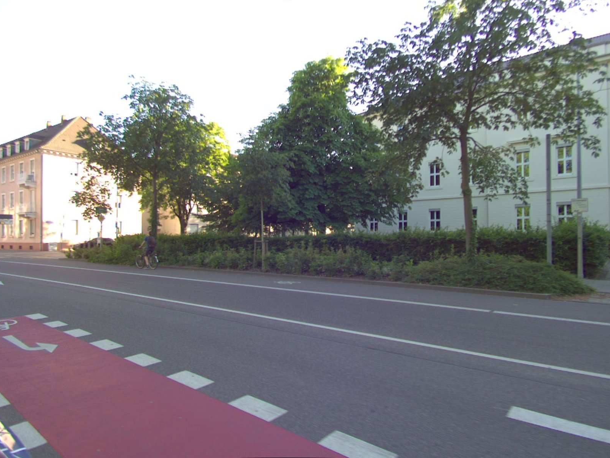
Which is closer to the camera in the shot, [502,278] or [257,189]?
[502,278]

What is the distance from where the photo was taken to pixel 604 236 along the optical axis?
14758 millimetres

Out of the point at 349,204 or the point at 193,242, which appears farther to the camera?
the point at 193,242

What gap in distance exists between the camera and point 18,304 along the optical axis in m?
8.27

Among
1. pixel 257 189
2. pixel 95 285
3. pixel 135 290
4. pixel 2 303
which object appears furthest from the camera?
pixel 257 189

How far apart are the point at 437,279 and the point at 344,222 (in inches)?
687

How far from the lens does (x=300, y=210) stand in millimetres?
24291

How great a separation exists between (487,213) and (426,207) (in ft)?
16.3

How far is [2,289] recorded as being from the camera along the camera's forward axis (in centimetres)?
1096

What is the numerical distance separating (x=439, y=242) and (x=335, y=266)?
540cm

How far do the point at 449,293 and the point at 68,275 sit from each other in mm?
14483

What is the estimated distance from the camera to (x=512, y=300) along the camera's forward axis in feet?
30.4

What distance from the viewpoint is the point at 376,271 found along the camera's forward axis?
43.7 feet

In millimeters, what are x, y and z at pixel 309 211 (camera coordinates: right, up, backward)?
(262, 1111, -24819)

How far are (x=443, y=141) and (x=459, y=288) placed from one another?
4.96 metres

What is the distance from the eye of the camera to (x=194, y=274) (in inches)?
644

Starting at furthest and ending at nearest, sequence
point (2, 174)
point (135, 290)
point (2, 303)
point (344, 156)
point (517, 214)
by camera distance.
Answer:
point (2, 174)
point (517, 214)
point (344, 156)
point (135, 290)
point (2, 303)

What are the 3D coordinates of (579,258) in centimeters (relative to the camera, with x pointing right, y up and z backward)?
(1016, -105, -1454)

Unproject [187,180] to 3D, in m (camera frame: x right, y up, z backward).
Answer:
(-6.85, 2.77, -21.94)

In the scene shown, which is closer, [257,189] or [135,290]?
[135,290]

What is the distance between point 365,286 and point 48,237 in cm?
4303

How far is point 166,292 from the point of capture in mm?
10349

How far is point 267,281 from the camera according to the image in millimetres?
13894
